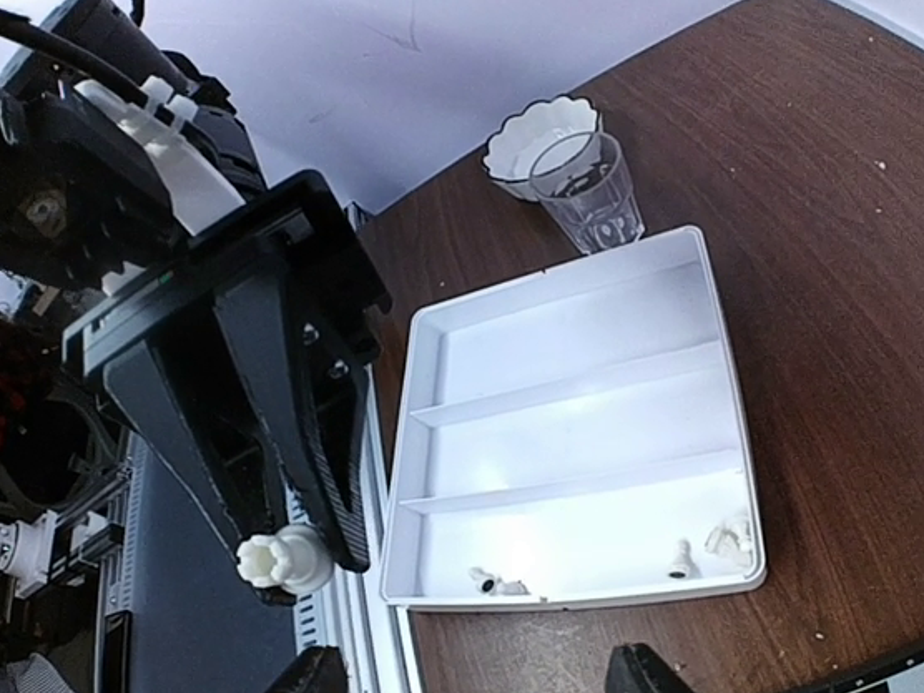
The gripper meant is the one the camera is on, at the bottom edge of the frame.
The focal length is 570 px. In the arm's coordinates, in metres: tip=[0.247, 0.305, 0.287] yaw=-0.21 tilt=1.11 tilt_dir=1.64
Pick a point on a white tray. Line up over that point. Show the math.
White tray: at (570, 441)
Going straight down, the gripper lands at: (699, 690)
Error right in the picture: about -0.066 m
Error up in the picture: about 0.194 m
Picture right, in the arm's axes = (cos(yaw), sin(yaw)) = (cos(-0.21), sin(-0.21)) = (0.978, -0.208)
Picture up, in the arm's axes = (-sin(yaw), cos(yaw)) = (0.208, 0.978)
Move = error right * picture right + error up * picture up = -0.066 * (0.978, -0.208) + 0.194 * (0.208, 0.978) = (-0.024, 0.203) m
New position = tip + move = (0.247, 0.305) + (-0.024, 0.203) = (0.223, 0.508) m
Distance to move = sqrt((-0.024)^2 + 0.203^2) = 0.204 m
Lined up already (within 0.02 m)? 0.204 >= 0.02, so no
